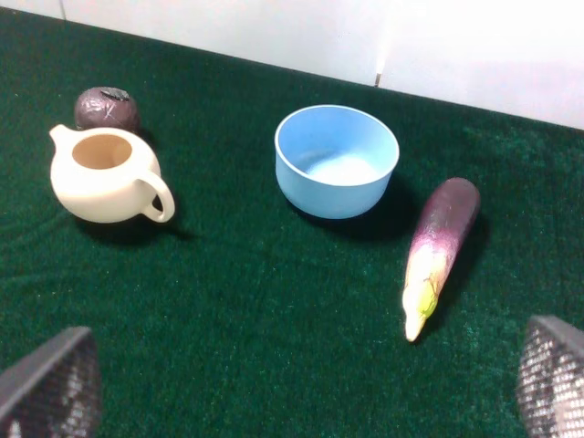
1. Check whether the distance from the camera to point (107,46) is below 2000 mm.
Yes
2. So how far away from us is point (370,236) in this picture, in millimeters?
502 mm
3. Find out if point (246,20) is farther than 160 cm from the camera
No
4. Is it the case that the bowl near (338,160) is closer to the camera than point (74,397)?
No
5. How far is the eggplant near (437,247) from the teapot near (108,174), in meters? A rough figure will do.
0.27 m
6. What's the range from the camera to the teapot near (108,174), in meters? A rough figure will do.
0.45 m
